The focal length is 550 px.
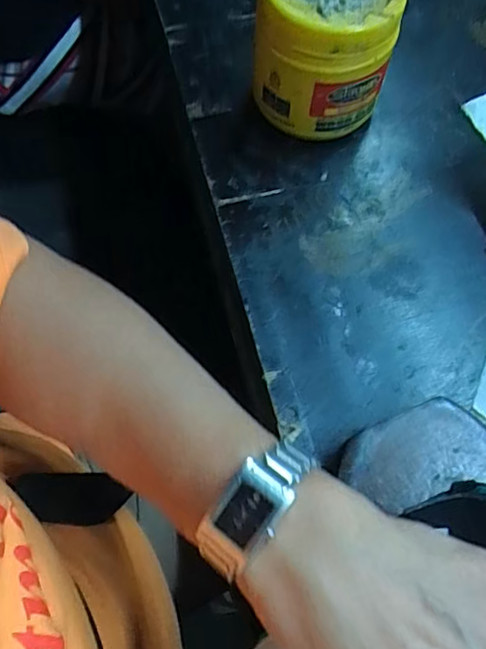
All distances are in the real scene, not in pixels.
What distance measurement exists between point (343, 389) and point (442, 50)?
0.293m

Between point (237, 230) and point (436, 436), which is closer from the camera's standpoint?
point (436, 436)

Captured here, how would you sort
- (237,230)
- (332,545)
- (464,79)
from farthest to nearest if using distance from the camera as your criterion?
(464,79), (237,230), (332,545)

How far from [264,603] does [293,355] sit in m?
0.179

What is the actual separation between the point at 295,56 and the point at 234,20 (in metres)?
0.144

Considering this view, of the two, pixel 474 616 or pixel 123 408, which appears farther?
pixel 123 408

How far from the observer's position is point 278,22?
1.074 feet

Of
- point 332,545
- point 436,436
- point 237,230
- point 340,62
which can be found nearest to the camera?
point 332,545

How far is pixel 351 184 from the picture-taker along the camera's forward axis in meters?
0.400

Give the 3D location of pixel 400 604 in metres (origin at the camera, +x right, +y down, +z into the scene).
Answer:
(0.053, 0.095, 0.184)

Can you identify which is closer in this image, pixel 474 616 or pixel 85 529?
pixel 474 616

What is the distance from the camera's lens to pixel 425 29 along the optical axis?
44.8cm

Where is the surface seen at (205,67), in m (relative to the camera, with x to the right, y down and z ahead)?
(-0.030, -0.204, 0.441)

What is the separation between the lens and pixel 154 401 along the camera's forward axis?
0.730 feet

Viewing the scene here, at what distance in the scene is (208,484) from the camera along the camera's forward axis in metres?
0.202

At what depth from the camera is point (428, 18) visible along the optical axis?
45.4 centimetres

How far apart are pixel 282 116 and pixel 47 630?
0.339 metres

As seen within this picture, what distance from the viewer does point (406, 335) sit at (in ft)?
1.160

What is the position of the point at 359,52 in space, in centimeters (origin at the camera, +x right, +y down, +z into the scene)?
(7.1, -16.4, 33.8)

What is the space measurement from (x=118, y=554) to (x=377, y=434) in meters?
0.170

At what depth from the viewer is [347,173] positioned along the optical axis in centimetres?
40.4

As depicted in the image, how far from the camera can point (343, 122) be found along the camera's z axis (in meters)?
0.392

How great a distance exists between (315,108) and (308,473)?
26.3 centimetres
